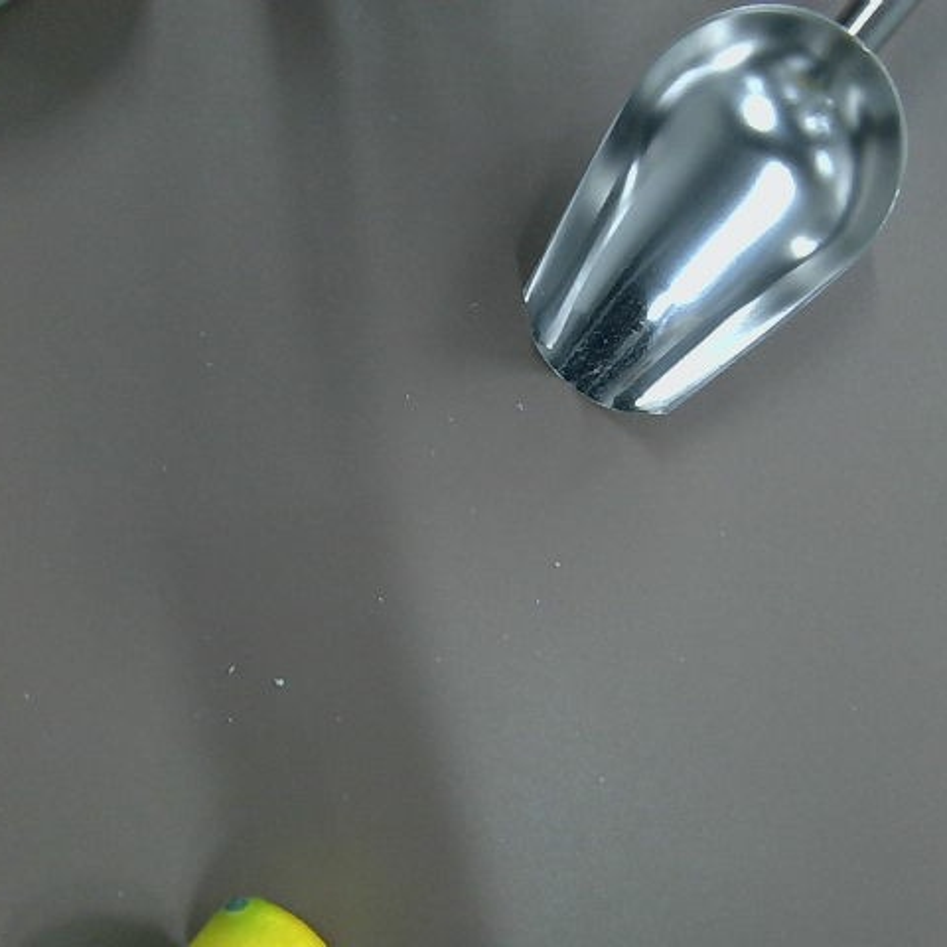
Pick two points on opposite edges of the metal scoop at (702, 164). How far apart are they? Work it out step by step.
True size ≈ 10.0 cm
Endpoints: (622, 106), (847, 270)
Apparent size = √((847 - 622)² + (270 - 106)²) = 278 px
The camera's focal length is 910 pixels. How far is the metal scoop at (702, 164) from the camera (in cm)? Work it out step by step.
Depth = focal length · true size / apparent size = 910 · 10.0 / 278 = 32.7 cm
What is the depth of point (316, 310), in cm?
35.7
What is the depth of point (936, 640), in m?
0.360
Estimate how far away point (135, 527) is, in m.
0.360
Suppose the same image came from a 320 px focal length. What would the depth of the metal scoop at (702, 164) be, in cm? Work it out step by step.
Depth = focal length · true size / apparent size = 320 · 10.0 / 278 = 11.5 cm
